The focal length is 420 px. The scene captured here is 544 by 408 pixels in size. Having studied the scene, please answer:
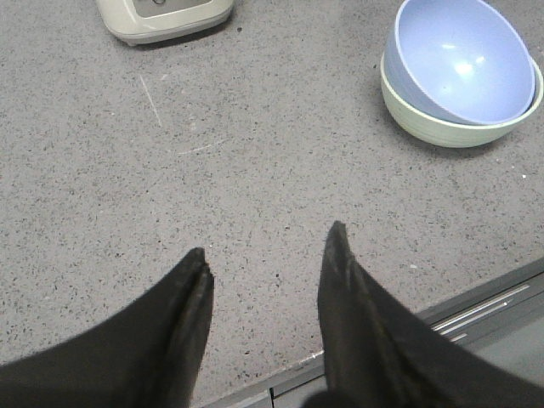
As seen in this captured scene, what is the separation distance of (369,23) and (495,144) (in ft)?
0.674

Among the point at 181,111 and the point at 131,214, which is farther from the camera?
the point at 181,111

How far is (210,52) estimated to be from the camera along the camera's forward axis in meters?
0.470

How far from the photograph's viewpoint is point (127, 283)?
0.320 m

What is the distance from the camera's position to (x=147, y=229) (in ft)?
1.136

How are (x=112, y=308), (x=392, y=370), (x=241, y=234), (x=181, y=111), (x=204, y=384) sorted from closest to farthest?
(x=392, y=370) → (x=204, y=384) → (x=112, y=308) → (x=241, y=234) → (x=181, y=111)

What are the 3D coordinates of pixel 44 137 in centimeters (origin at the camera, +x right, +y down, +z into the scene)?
(-21.9, -4.8, 40.6)

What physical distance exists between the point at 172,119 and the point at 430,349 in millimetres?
378

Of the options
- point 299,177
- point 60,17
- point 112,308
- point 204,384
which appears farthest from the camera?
point 60,17

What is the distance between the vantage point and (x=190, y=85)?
44.1 centimetres

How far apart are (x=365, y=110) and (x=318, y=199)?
0.379 ft

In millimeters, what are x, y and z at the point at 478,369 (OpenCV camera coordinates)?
(31, 27, 64)

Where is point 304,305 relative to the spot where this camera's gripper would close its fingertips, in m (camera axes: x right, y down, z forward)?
(0.024, 0.054, 0.190)

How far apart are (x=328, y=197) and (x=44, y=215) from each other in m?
0.240

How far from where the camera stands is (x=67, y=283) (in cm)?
32.2

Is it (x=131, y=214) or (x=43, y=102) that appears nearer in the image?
(x=131, y=214)

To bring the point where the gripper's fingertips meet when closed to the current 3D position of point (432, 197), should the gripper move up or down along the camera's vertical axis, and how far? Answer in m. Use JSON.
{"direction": "up", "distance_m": 0.024}

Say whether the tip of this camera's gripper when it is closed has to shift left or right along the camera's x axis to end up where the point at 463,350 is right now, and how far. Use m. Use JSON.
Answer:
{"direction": "right", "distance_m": 0.032}

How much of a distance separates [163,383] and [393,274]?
10.86 inches

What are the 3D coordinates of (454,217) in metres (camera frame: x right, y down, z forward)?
(0.148, 0.025, 0.343)

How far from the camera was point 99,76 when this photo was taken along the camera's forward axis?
1.487ft

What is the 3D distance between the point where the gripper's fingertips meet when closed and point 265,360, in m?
0.191

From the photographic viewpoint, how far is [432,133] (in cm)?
34.5

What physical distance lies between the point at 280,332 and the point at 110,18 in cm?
35.9

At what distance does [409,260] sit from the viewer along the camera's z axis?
1.060ft

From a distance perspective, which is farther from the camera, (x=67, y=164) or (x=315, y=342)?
(x=67, y=164)

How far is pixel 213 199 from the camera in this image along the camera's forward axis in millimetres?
360
